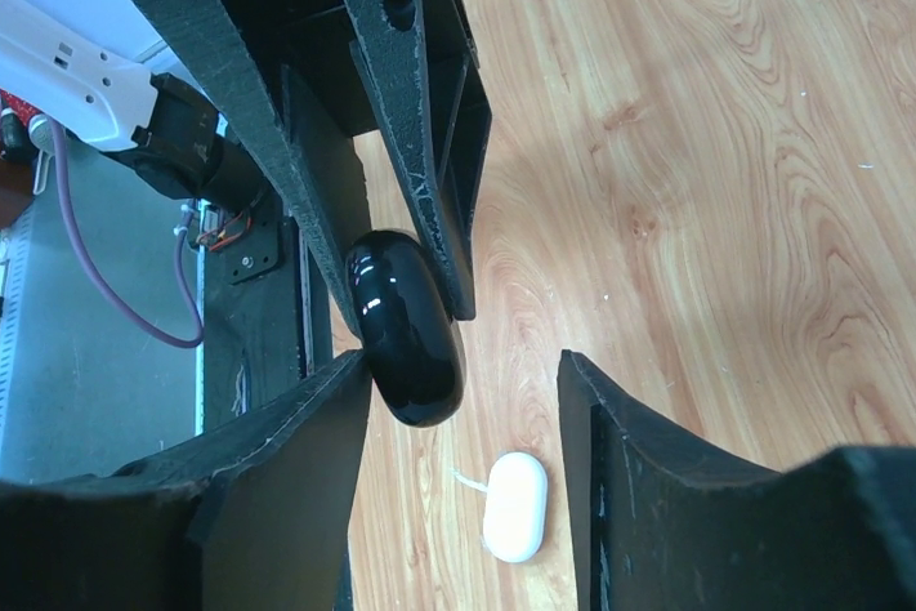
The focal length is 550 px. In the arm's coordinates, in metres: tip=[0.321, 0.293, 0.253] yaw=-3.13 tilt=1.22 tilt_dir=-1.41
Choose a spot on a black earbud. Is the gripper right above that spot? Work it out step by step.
Black earbud: pixel (411, 343)
Spot straight below the gripper: (458, 365)
Gap right in the picture: about -0.004 m
Gap up in the picture: about 0.003 m
Picture right, in the arm's axes = (cos(yaw), sin(yaw)) = (cos(-3.13), sin(-3.13)) = (-1.000, -0.012)
Picture up, in the arm's axes = (-sin(yaw), cos(yaw)) = (0.012, -1.000)
Move = gap right * picture right + gap up * picture up = -0.004 * (-1.000, -0.012) + 0.003 * (0.012, -1.000) = (0.004, -0.003) m
Target = tip + move = (0.321, 0.293) + (0.004, -0.003) = (0.325, 0.290) m
Distance to move = sqrt(0.004^2 + (-0.003)^2) = 0.005 m
Lined up (within 0.02 m)? 0.005 < 0.02, so yes
